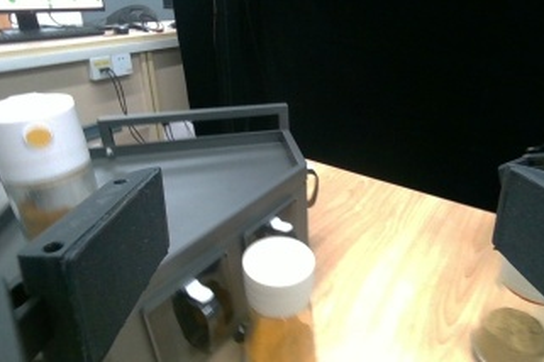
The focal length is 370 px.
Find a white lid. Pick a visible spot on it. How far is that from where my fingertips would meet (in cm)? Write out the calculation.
Where the fingertips would meet: at (323, 184), depth ≈ 11.4 cm
White lid: at (277, 259), depth ≈ 26.5 cm
Forward = object depth - fingertip depth = 26.5 - 11.4 = 15.1 cm
Right of the fingertips ≈ -2.1 cm
Down from the fingertips ≈ 6.4 cm
Distance = sqrt(forward^2 + right^2 + down^2) = sqrt(15.1^2 + (-2.1)^2 + 6.4^2) = 16.5 cm
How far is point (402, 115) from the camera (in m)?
1.132
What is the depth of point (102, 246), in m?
0.066
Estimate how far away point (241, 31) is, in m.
1.440
